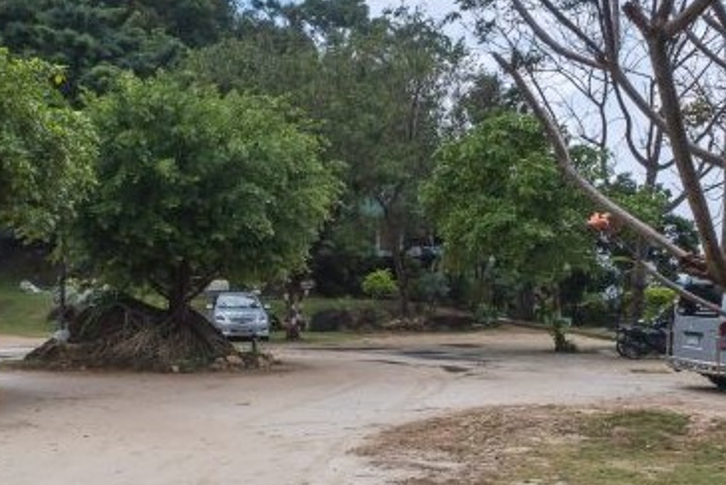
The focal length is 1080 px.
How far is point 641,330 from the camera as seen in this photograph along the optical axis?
25.3 m

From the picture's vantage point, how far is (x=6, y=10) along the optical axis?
44.4 metres

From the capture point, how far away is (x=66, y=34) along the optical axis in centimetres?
4295

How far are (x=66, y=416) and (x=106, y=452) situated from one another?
3.05m

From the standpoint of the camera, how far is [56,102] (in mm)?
16402

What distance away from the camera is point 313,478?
9370mm

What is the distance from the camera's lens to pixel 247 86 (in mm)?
35356

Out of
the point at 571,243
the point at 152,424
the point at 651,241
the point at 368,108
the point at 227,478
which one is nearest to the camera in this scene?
the point at 651,241

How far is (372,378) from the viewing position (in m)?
19.6

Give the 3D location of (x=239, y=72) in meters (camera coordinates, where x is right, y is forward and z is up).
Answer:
(-4.09, 36.44, 5.58)

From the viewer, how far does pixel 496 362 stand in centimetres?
2365

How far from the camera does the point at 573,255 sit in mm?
26243

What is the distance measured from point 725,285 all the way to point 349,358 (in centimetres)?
2200

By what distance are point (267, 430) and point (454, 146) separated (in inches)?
630

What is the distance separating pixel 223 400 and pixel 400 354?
1099 cm

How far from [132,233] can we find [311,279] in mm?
20412

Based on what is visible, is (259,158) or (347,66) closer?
(259,158)

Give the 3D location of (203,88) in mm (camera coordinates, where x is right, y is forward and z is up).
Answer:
(-3188, 21982, 3057)

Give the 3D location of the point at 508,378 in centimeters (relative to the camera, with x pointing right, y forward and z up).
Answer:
(264, 1966, -248)

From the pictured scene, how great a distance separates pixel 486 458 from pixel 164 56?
3667cm

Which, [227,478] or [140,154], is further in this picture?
[140,154]

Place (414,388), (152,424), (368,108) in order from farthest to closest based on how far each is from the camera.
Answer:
1. (368,108)
2. (414,388)
3. (152,424)

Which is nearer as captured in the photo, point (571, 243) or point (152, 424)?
point (152, 424)
